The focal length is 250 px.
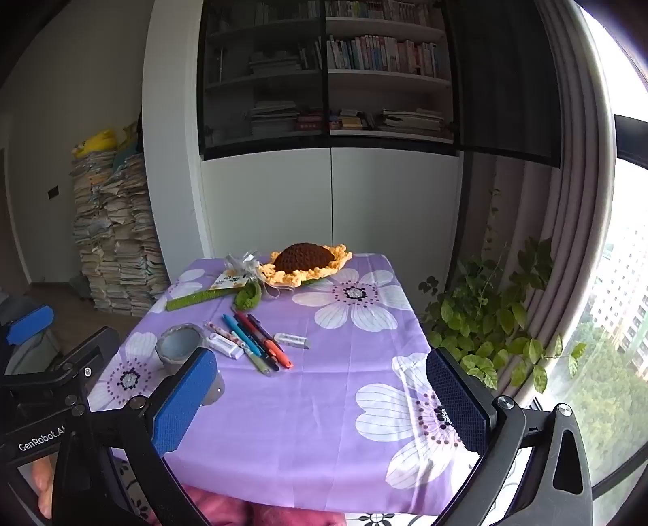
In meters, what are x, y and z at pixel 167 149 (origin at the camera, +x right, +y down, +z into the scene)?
(-0.620, -0.508, 0.763)

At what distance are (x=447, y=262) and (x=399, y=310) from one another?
0.721 metres

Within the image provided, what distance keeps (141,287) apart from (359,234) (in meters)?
1.245

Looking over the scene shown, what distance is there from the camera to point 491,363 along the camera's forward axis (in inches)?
20.64

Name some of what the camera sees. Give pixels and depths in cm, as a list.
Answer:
- pens [259, 344]: 40.5 cm
- cup [178, 344]: 29.4 cm
- white eraser [225, 346]: 38.5 cm
- potted plant [486, 324]: 61.7 cm

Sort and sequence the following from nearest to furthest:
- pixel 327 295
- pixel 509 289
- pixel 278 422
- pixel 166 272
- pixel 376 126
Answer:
pixel 278 422, pixel 327 295, pixel 509 289, pixel 376 126, pixel 166 272

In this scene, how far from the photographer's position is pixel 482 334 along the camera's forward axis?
2.057 ft

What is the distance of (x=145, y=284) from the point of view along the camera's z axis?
3.866ft

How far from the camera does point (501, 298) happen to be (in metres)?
0.603

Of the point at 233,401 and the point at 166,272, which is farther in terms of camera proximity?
the point at 166,272

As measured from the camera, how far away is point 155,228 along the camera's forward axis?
3.282ft

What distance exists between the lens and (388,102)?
961 millimetres

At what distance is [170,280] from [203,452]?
1042mm

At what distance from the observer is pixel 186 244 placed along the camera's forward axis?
964 millimetres

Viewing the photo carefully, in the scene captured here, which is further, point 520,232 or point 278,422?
point 520,232

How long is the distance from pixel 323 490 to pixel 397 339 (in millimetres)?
281

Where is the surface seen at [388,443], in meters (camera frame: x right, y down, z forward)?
(0.080, 0.201, 0.245)

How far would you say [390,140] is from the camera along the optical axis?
0.827 metres
